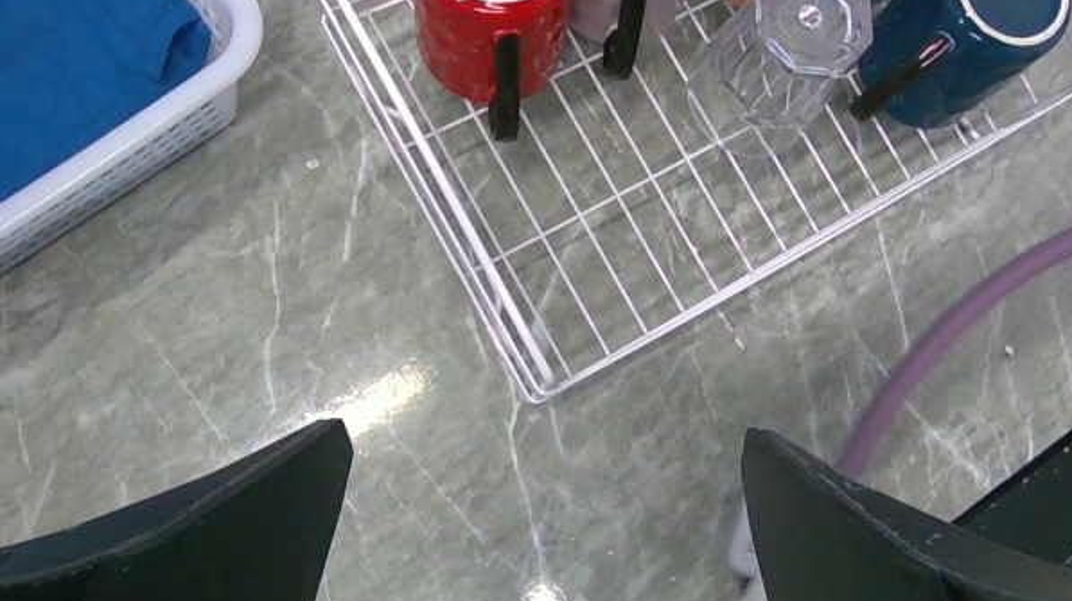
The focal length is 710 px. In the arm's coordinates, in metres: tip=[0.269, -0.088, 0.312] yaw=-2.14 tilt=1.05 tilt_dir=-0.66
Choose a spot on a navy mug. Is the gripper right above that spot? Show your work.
Navy mug: pixel (983, 11)
Where the gripper would land: (497, 459)
Error right in the image ≈ 0.256 m
Error up in the image ≈ 0.244 m
Image right, in the arm's axes = (cos(yaw), sin(yaw)) = (cos(-2.14), sin(-2.14)) = (-0.539, -0.842)
Image up, in the arm's axes = (-sin(yaw), cos(yaw)) = (0.842, -0.539)
Move = error right · image right + error up · image up = 0.256 · (-0.539, -0.842) + 0.244 · (0.842, -0.539) = (0.067, -0.347) m
Goal = tip + move = (0.269, -0.088) + (0.067, -0.347) = (0.336, -0.435) m
Length of the move = √(0.067² + (-0.347)²) = 0.353 m
Lined up (within 0.02 m)? 0.353 ≥ 0.02, so no
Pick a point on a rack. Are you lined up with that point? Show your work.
Rack: pixel (597, 232)
Where the gripper would land: (497, 459)
Error right in the image ≈ 0.063 m
Error up in the image ≈ 0.152 m
Image right, in the arm's axes = (cos(yaw), sin(yaw)) = (cos(-2.14), sin(-2.14)) = (-0.539, -0.842)
Image up, in the arm's axes = (-sin(yaw), cos(yaw)) = (0.842, -0.539)
Move = error right · image right + error up · image up = 0.063 · (-0.539, -0.842) + 0.152 · (0.842, -0.539) = (0.094, -0.135) m
Goal = tip + move = (0.269, -0.088) + (0.094, -0.135) = (0.363, -0.223) m
Length of the move = √(0.094² + (-0.135)²) = 0.165 m
Lined up (within 0.02 m)? 0.165 ≥ 0.02, so no
